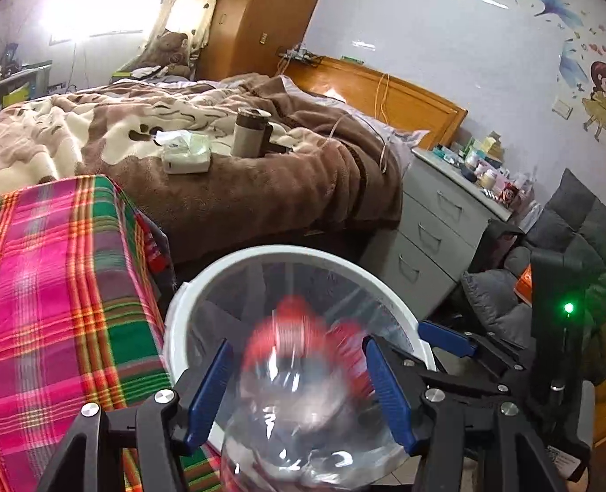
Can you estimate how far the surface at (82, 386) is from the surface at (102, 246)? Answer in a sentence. It's about 14.6 cm.
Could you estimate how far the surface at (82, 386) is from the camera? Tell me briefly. 11.9 cm or so.
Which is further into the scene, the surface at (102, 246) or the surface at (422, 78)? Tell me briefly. The surface at (422, 78).
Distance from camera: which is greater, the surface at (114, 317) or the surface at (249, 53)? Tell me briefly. the surface at (249, 53)
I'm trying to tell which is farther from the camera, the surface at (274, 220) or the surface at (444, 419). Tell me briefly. The surface at (274, 220), I'd say.
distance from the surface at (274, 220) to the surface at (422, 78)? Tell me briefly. Around 120.3 cm, point to point.
